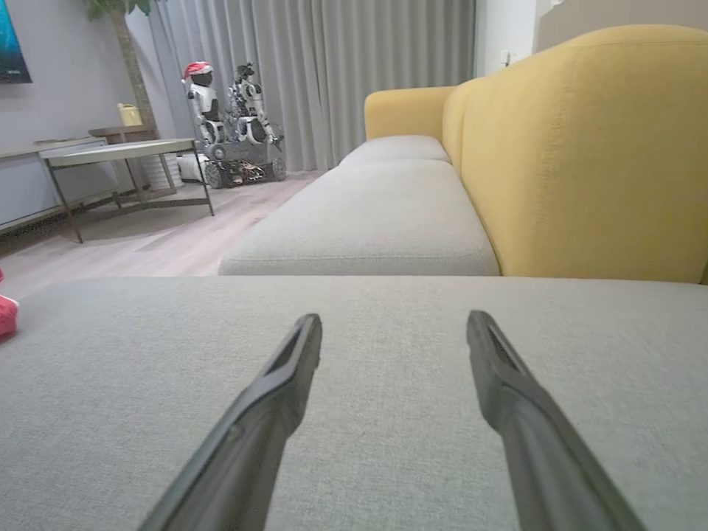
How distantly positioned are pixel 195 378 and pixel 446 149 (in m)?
2.122

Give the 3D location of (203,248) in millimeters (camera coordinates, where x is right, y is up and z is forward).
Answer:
(-724, 77, 1852)

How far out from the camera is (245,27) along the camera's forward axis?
3.559m

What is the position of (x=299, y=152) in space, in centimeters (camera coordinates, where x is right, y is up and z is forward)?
(-55.1, 115.3, 389.4)

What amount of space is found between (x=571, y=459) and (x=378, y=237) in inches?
26.02

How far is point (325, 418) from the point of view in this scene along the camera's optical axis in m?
0.261

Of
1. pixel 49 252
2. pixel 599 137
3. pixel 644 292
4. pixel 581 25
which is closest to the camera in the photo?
pixel 644 292

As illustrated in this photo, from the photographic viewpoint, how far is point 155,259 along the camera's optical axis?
1764mm

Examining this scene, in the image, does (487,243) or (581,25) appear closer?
(487,243)

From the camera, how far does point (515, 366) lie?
82mm

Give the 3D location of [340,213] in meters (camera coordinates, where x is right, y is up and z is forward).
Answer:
(-0.029, 0.116, 0.838)

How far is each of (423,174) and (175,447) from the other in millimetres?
1125

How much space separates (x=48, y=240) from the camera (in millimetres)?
2274

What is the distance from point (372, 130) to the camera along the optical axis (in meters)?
2.950

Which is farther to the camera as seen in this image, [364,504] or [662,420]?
[662,420]

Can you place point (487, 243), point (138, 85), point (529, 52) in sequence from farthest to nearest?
point (138, 85) → point (529, 52) → point (487, 243)

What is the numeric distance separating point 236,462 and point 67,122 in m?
3.539

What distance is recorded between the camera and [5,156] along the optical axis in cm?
202.9

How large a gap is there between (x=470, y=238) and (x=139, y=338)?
567 mm

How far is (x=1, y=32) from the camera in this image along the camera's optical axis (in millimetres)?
2310

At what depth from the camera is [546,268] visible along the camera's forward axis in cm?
58.0

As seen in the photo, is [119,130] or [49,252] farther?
[119,130]

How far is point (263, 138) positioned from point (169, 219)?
1345mm
